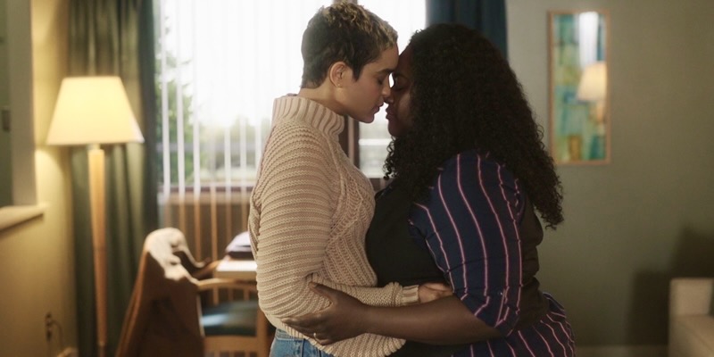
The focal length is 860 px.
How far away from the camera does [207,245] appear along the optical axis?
4680 millimetres

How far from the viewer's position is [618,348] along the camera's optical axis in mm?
4738

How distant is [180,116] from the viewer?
15.0 feet

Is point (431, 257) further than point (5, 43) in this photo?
No

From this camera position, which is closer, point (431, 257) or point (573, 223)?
point (431, 257)

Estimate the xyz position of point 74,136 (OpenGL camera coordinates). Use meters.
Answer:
(-1.29, 0.19, -3.93)

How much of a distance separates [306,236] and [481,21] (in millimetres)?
3306

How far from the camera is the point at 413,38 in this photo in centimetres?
166

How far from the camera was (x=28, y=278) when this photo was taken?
3.87m

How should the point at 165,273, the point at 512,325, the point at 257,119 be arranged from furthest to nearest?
the point at 257,119, the point at 165,273, the point at 512,325

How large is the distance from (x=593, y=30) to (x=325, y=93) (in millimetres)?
3303

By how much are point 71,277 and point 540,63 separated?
2747mm

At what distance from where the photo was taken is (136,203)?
450cm

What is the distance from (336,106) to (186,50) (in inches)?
122

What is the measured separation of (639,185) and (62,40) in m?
3.14

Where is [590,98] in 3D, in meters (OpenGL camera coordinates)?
(1.25, 0.43, -4.60)

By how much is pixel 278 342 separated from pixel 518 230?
0.49m

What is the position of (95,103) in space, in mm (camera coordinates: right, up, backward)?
(-1223, 352, -4004)

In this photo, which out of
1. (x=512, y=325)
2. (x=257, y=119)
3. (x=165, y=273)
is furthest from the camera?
(x=257, y=119)

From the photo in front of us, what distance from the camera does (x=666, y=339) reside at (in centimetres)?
474

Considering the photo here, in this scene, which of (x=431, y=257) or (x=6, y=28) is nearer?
(x=431, y=257)

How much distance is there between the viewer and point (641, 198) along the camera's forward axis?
4637 millimetres

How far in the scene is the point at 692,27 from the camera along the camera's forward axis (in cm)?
457
